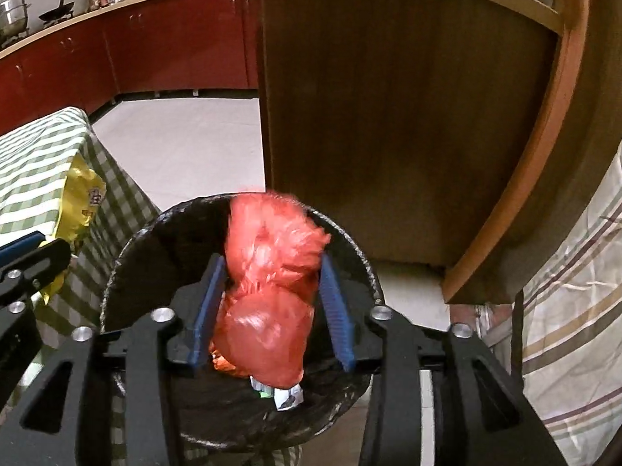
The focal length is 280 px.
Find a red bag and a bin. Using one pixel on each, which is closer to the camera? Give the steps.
Red bag: pixel (267, 287), depth ≈ 10.6 cm
Bin: pixel (158, 237), depth ≈ 24.4 cm
Compare the depths: 10.6 < 24.4
Answer: red bag
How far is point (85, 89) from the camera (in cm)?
145.1
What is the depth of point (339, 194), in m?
0.60
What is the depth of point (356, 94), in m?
0.44
